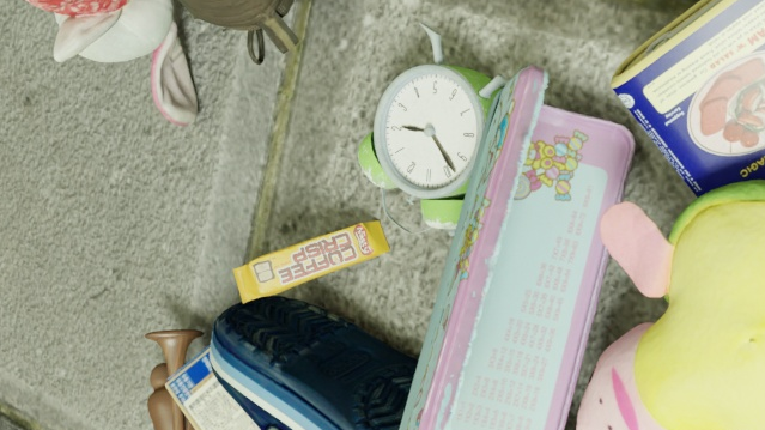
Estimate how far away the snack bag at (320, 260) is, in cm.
70.5
